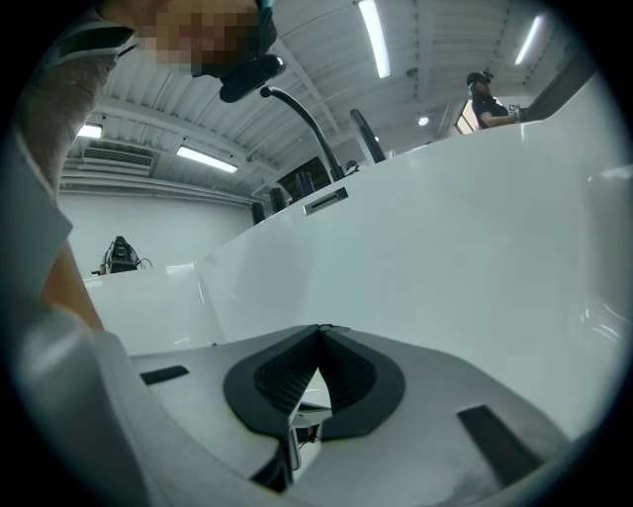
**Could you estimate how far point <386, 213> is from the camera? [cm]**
about 26.0 centimeters

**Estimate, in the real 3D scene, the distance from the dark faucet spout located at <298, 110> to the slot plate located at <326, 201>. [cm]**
about 29.4 centimeters

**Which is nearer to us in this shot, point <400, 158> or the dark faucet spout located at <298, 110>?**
point <400, 158>

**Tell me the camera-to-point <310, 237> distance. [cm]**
about 33.5 centimeters

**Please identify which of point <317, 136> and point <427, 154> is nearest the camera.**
point <427, 154>

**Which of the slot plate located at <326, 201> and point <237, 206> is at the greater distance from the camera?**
point <237, 206>

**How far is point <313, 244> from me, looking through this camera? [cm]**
about 33.2 centimeters

